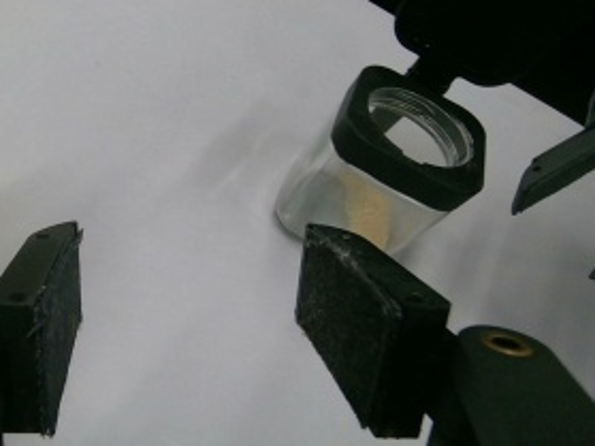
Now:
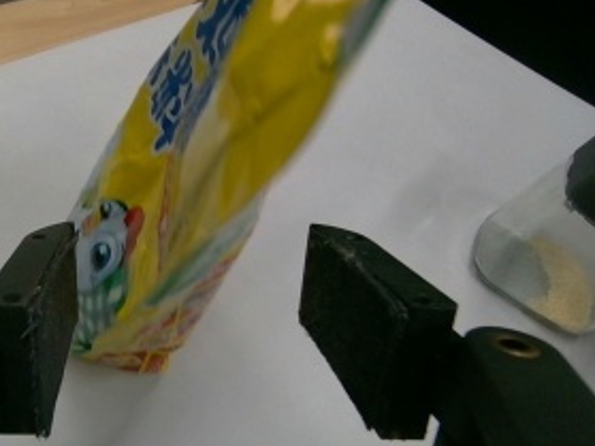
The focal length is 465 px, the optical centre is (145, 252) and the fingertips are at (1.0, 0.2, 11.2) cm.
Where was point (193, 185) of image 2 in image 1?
out of view
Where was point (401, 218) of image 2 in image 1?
[206, 173]
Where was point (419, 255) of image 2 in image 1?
[219, 209]
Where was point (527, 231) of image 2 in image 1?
[333, 172]
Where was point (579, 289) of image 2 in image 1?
[378, 223]
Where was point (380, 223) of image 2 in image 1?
[182, 181]
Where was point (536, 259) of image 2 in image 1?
[340, 199]
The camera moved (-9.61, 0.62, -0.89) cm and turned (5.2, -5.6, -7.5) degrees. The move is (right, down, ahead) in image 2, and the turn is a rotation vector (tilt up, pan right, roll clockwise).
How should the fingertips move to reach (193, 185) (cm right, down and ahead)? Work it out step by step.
Match in image 1: out of view, so can't triangulate
Depth ≈ 11.0 cm
Right of the camera = (x − centre x) × depth / focal length = (193 − 145) × 11.0 / 465 = 1.1 cm
Down from the camera = (y − centre y) × depth / focal length = (185 − 252) × 11.0 / 465 = -1.6 cm
Offset = (right, down, depth) − fingertips = (1.1, -1.6, 11.0) − (1.0, 0.2, 11.2) = (0.1, -1.8, -0.2) cm
If I closed now, would that point be between the fingertips? maybe
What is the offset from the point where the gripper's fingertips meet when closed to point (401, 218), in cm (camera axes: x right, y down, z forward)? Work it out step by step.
Match in image 1: (206, 173)
Lens distortion: small
Corrected for the turn = (206, 173) rotated by (-5.2, 5.6, 7.5) degrees = (259, 226)
Shift in x = 259 − 401 = -142 px
Pixels from centre = 259 − 145 = 114 px
Depth = (focal length × move right − pixels from centre × move ahead) / shift = (465 × (-9.61) − 114 × (-0.89)) / (-142) = (-4468.65 − (-101.46)) / (-142) = -4367.19 / (-142) = 30.8 cm
Right of the camera ≈ 17.2 cm
Down from the camera ≈ -2.2 cm
Offset = (right, down, depth) − fingertips = (17.2, -2.2, 30.8) − (1.0, 0.2, 11.2) = (16.2, -2.4, 19.6) cm
If I closed now, would that point be between the fingertips? no
